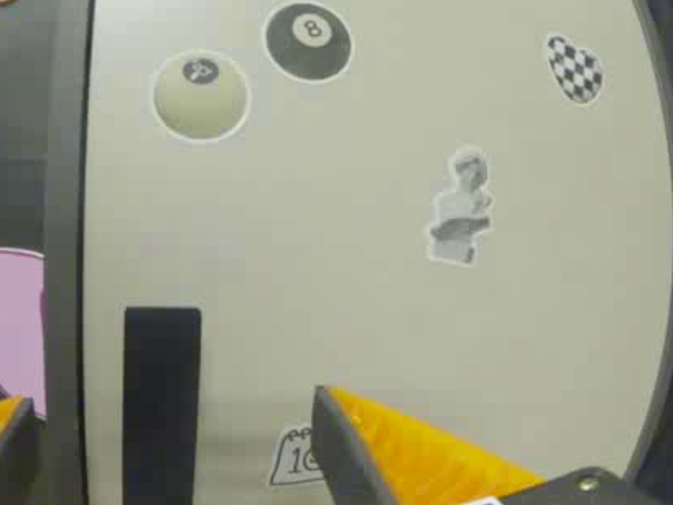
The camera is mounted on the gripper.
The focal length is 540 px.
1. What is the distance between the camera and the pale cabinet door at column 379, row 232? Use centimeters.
It's about 22.1 centimeters away.
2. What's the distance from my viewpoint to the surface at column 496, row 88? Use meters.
0.240 meters or so.
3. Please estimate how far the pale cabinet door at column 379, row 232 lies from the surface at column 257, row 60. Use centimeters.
Close to 9.6 centimeters.
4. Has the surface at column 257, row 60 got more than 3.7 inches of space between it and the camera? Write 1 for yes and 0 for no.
1
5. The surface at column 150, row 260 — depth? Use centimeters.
19.4 centimeters.
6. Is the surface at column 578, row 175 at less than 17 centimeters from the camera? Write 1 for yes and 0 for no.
0
